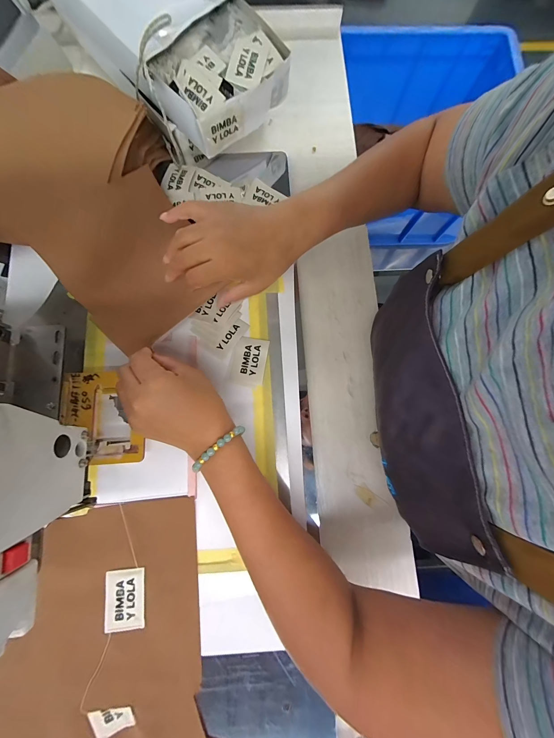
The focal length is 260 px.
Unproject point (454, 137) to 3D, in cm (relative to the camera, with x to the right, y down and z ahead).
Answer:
(17.1, -22.3, 24.6)

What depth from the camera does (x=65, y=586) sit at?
27.8 cm

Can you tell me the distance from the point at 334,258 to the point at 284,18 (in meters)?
0.46

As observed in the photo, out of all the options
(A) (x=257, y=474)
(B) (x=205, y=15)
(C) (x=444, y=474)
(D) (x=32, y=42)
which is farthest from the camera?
(D) (x=32, y=42)

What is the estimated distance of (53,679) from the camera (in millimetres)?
266

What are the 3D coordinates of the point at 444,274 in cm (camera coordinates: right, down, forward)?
(14.3, -8.1, 21.9)

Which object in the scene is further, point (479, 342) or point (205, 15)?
point (205, 15)

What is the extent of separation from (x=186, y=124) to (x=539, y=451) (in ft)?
1.63

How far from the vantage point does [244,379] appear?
0.32 meters

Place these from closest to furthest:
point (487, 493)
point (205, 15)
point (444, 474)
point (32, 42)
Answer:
point (487, 493) → point (444, 474) → point (205, 15) → point (32, 42)

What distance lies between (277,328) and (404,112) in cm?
73.0

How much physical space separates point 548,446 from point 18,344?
0.49 meters

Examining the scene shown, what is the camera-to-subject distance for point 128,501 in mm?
299

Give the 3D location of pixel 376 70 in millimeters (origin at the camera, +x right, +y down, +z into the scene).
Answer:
(221, -665, 570)

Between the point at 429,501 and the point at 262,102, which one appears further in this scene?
the point at 262,102

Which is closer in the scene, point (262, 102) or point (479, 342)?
point (479, 342)

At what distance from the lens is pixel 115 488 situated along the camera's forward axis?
305 millimetres

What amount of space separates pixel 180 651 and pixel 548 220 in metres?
0.49

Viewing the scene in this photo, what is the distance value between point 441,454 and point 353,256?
288mm

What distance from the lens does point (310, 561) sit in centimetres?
23.1

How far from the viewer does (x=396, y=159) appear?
0.29m

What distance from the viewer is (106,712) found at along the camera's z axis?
26.0 centimetres

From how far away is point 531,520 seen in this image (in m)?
0.15
